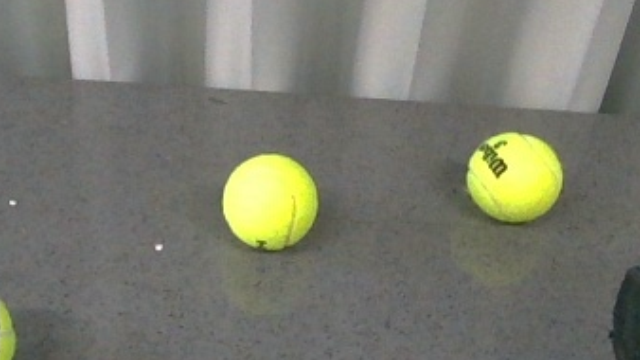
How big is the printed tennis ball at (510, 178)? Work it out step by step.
Actual size ≈ 6.8 cm
Edge pixels: (466, 178), (561, 178)
Size in the image = 561 − 466 = 95 px
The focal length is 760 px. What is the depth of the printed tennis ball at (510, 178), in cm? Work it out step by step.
Distance = focal length × actual size ÷ size in the image = 760 × 6.8 ÷ 95 = 54.4 cm
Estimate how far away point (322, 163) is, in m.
0.65
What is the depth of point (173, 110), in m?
0.71
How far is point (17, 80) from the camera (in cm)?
75.3
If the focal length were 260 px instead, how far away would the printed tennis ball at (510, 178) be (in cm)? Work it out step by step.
Distance = focal length × actual size ÷ size in the image = 260 × 6.8 ÷ 95 = 18.6 cm
